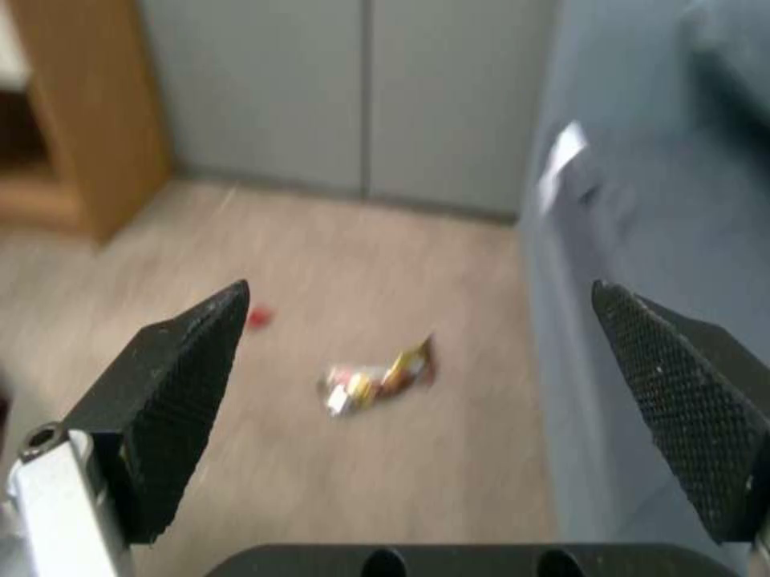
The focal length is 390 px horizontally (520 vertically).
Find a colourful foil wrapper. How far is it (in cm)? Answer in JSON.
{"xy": [351, 387], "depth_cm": 67.2}
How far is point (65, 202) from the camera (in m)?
0.95
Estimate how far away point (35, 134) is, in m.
1.14
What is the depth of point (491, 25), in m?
0.89
